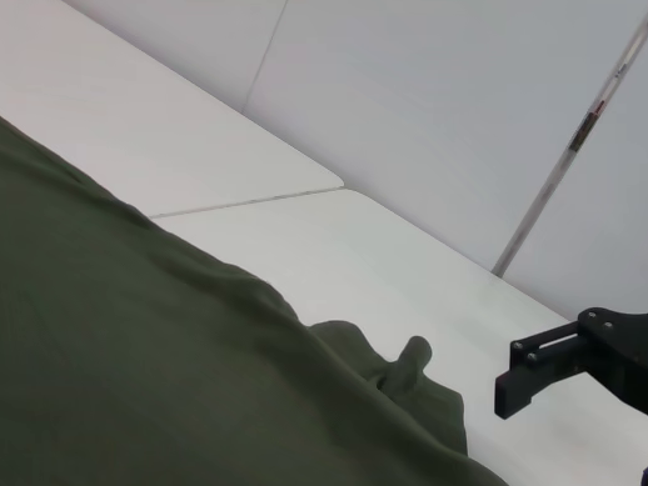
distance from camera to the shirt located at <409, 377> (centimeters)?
approx. 52.6 centimeters
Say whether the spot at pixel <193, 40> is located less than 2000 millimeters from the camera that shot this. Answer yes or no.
yes
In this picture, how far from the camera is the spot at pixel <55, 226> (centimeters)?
approx. 51.1 centimeters
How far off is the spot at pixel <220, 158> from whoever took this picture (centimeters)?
approx. 79.9 centimeters
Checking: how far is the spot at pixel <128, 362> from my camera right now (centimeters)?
approx. 41.7 centimeters
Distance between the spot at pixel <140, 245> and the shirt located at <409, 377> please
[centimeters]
approx. 21.0 centimeters
